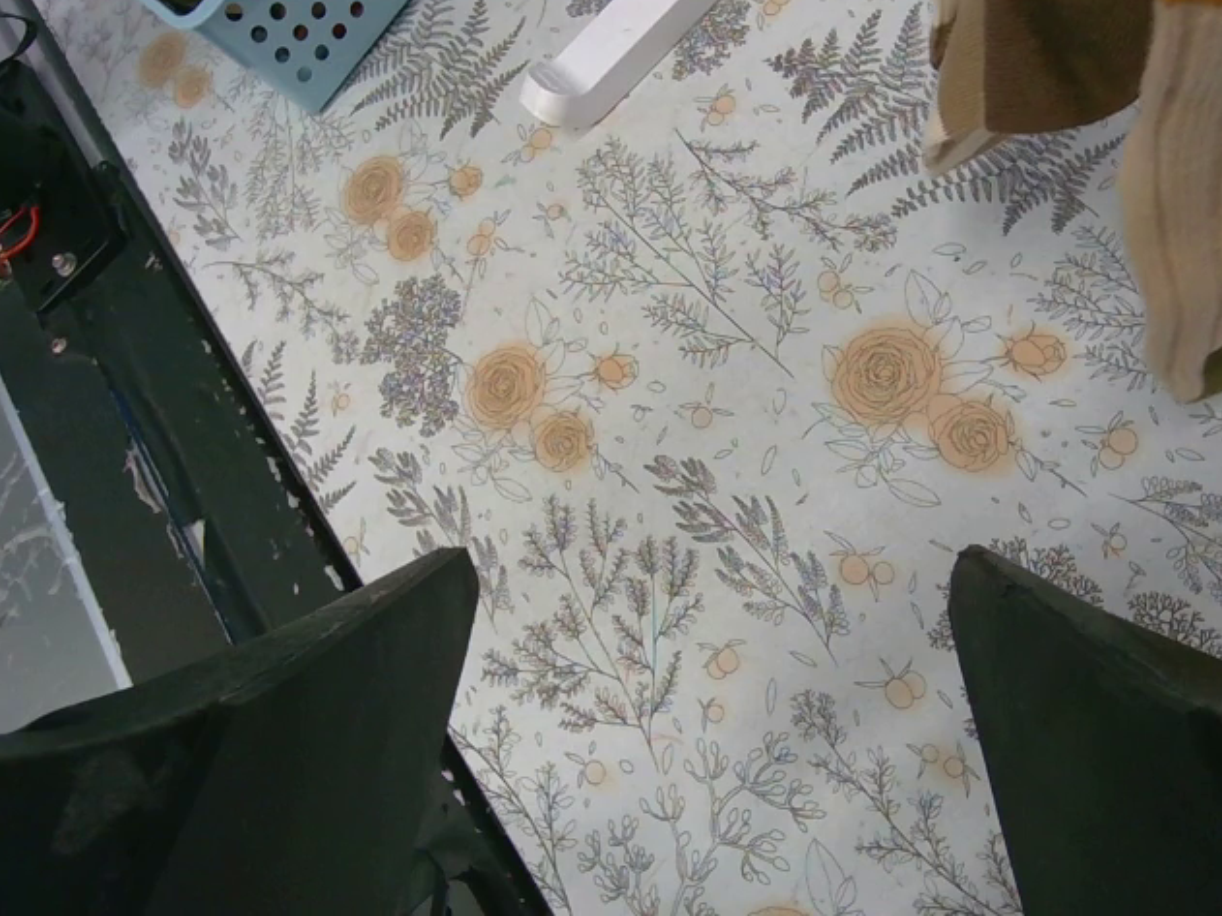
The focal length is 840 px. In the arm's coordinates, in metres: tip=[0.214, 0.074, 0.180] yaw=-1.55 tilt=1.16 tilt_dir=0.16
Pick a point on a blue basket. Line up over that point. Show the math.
Blue basket: at (297, 33)
Where the gripper would land: (856, 627)
Offset right in the picture ~ -0.267 m
Offset up in the picture ~ 0.306 m
Picture right, in the arm's axes = (cos(yaw), sin(yaw)) = (cos(-1.55), sin(-1.55)) = (0.021, -1.000)
Picture up, in the arm's axes = (-sin(yaw), cos(yaw)) = (1.000, 0.021)
Move = offset right * picture right + offset up * picture up = -0.267 * (0.021, -1.000) + 0.306 * (1.000, 0.021) = (0.300, 0.273) m
Goal = tip + move = (0.214, 0.074) + (0.300, 0.273) = (0.514, 0.347) m
Length of the move = sqrt(0.300**2 + 0.273**2) = 0.406 m
Lined up before the move (within 0.02 m)? 0.406 >= 0.02, so no
